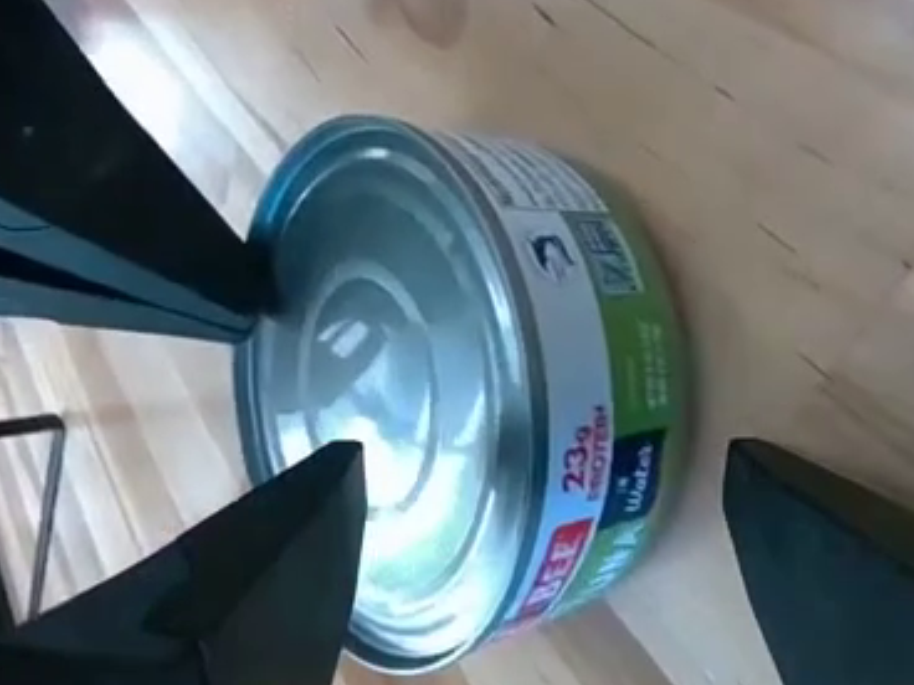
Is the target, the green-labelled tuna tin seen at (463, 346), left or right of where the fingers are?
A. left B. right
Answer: A
